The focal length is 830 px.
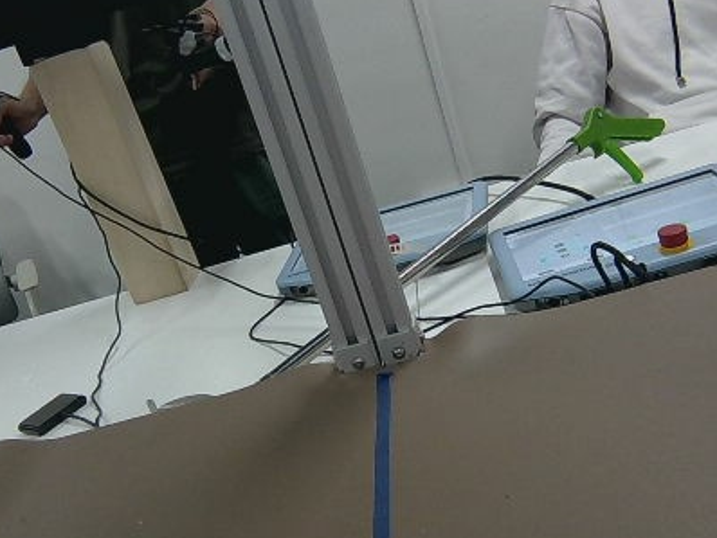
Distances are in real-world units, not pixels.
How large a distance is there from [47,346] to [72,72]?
0.419m

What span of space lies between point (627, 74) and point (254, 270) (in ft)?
2.481

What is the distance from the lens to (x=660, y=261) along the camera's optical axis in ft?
2.766

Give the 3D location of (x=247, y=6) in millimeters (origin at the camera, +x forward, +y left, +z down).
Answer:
(550, 73, -174)

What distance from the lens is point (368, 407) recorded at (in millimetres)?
609

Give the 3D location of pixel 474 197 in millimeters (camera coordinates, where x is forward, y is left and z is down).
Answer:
(1213, -169, -105)

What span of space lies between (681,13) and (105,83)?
975mm

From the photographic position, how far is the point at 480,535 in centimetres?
45.0

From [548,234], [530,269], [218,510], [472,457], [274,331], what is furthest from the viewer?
[274,331]

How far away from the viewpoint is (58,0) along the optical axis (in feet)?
3.807

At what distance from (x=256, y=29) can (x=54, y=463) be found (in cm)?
39.1

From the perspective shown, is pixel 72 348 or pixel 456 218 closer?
pixel 456 218

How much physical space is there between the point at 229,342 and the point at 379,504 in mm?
608

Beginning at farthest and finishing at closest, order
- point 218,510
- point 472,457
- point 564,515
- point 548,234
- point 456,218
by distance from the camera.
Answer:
point 456,218 → point 548,234 → point 218,510 → point 472,457 → point 564,515

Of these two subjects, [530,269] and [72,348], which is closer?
[530,269]

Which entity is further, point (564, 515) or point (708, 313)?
point (708, 313)

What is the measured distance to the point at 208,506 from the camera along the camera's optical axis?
557 mm

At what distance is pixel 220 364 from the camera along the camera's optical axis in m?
1.029

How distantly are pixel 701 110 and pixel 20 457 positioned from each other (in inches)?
48.08

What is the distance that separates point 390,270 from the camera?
0.623 m

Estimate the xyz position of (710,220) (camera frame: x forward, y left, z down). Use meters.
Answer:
(0.896, -0.380, -0.052)

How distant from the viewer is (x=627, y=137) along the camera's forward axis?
1154mm

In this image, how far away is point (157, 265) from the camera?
1.296m
